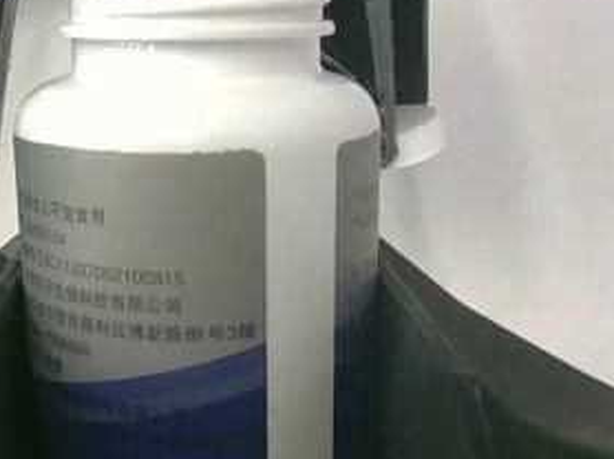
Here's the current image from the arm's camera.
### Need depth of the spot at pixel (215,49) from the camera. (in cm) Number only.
10.0

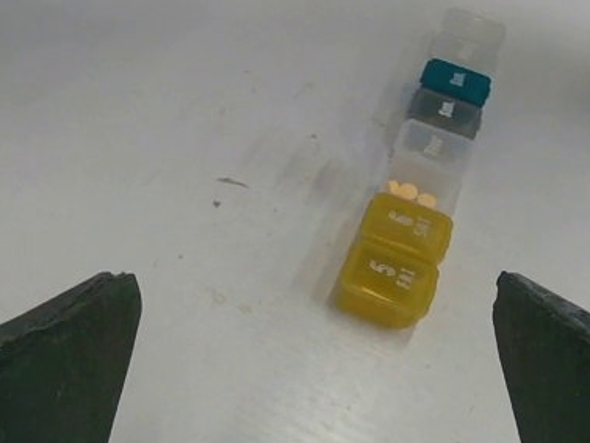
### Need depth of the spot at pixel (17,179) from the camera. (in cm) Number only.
30.7

